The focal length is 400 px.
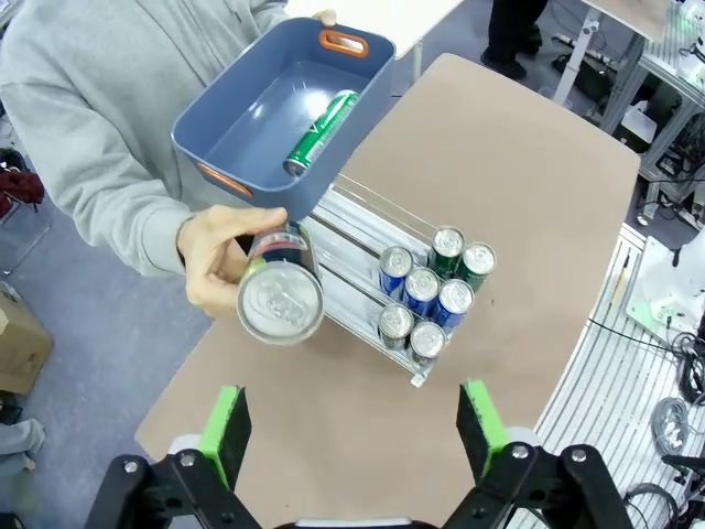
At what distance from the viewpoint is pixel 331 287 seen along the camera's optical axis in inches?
28.68

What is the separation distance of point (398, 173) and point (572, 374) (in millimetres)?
584

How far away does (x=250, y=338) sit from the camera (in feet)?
2.326

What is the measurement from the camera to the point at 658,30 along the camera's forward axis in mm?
1015

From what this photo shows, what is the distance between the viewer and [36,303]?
68.86 inches

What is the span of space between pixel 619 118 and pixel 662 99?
1.725 ft

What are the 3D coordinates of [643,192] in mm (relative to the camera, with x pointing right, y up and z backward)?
(1594, 411, -1742)

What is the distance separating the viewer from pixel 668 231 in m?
1.655

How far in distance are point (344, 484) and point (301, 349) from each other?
9.87 inches

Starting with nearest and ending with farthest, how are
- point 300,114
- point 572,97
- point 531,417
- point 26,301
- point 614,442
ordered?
point 300,114
point 531,417
point 614,442
point 26,301
point 572,97

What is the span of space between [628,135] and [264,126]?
1.961 m

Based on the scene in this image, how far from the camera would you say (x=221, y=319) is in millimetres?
726

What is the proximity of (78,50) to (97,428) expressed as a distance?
5.718 feet

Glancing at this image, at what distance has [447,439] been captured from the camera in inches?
24.48

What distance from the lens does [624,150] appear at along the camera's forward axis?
81.2cm

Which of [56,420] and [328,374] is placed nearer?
[328,374]

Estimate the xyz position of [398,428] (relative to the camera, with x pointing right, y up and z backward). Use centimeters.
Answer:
(7.6, -27.4, -63.5)

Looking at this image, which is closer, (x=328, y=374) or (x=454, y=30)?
(x=328, y=374)

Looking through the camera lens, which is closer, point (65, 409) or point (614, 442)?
point (614, 442)

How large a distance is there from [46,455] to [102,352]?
69.3 cm

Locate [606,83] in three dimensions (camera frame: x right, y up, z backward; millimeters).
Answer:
(1667, 1212, -2041)

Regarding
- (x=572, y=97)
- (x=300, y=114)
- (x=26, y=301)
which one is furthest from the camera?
(x=572, y=97)

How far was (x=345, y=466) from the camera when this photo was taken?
0.616m
